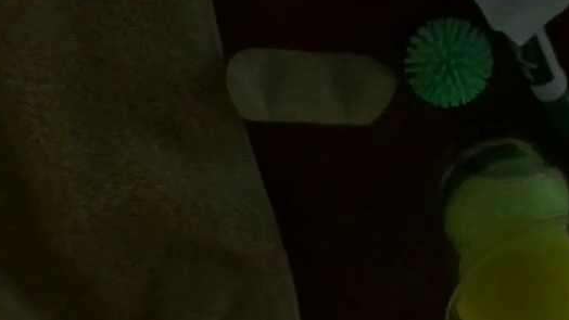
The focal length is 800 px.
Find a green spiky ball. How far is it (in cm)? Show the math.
Location: (449, 61)
Edges: (449, 18), (449, 106)
Span in pixels = 106 - 18 = 88 px
True span ≈ 3.8 cm
Depth = focal length * true span / span in pixels = 800 * 3.8 / 88 = 34.5 cm
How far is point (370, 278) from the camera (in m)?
0.45
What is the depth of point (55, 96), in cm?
33.4
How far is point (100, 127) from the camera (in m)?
0.35
